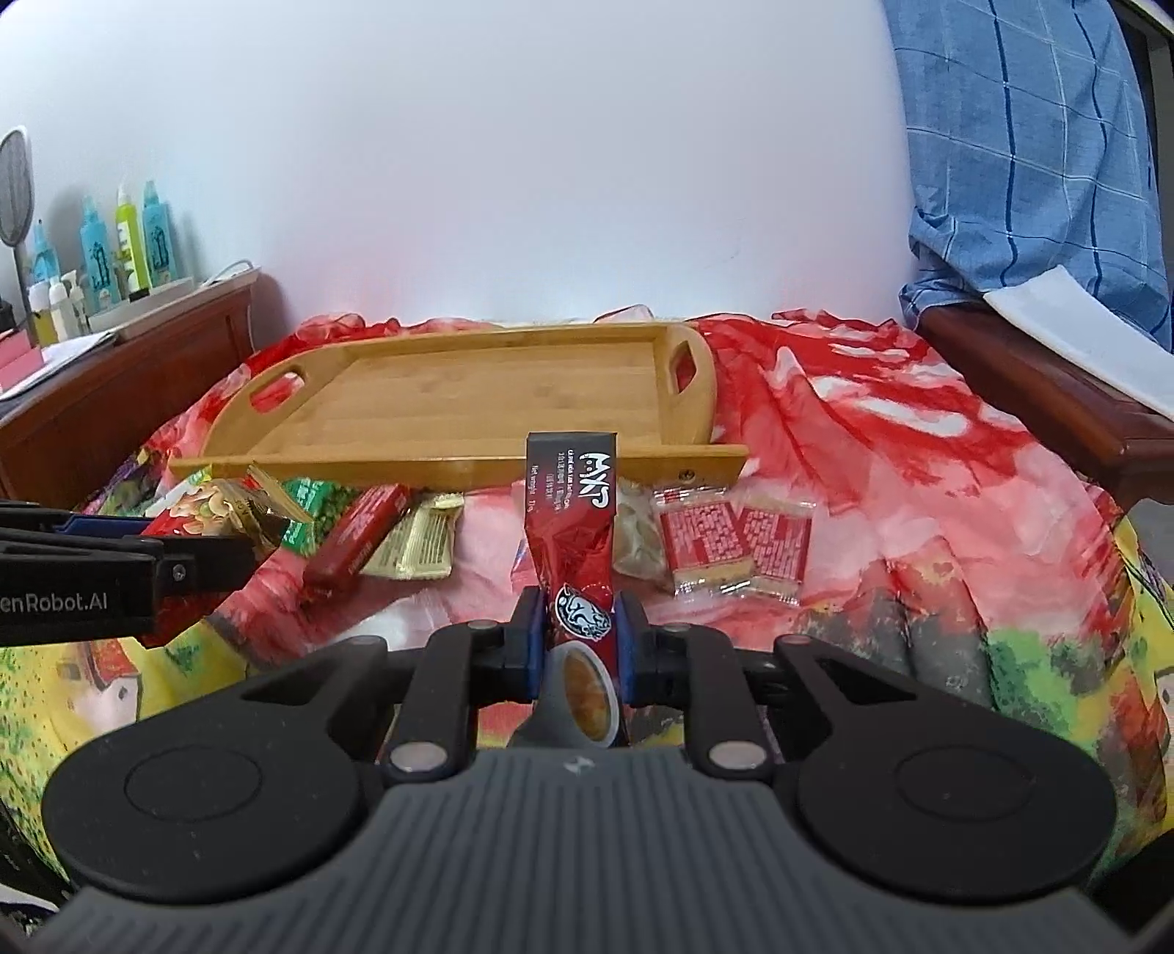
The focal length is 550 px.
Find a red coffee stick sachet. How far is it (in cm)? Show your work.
Location: (573, 530)
Edge pixels: (531, 555), (612, 555)
Size in pixels = 612 - 531 = 81 px
Physical size: about 2.4 cm
Depth = focal length * physical size / size in pixels = 550 * 2.4 / 81 = 16.3 cm
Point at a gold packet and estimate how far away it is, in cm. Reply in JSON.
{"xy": [417, 543], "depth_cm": 25.2}
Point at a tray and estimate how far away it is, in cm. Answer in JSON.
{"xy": [453, 464], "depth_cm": 28.7}
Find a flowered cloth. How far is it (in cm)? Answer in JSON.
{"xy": [916, 453], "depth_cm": 30.9}
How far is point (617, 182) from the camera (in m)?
0.639
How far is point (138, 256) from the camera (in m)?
0.573
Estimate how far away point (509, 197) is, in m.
0.661
